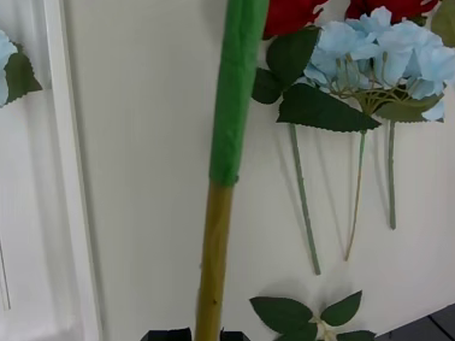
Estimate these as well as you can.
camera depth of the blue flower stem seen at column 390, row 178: 558mm
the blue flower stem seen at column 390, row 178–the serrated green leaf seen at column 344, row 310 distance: 159mm
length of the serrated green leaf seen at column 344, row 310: 46mm
